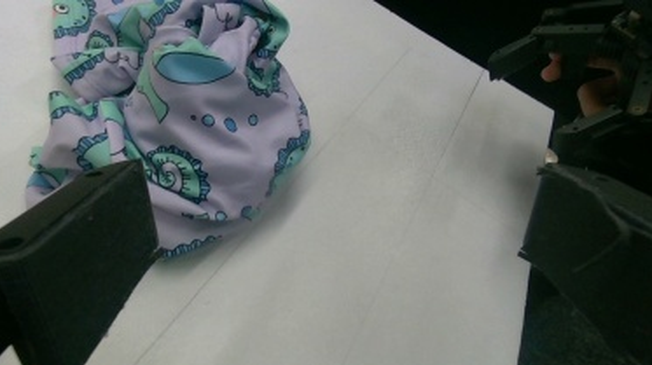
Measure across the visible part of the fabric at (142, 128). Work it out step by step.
Actual size ≈ 14.5 cm
Opposite edges: (51, 128), (308, 128)
Size in the image = 308 - 51 = 257 px
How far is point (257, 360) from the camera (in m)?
0.206
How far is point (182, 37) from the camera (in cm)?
22.0
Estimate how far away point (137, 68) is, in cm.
24.6
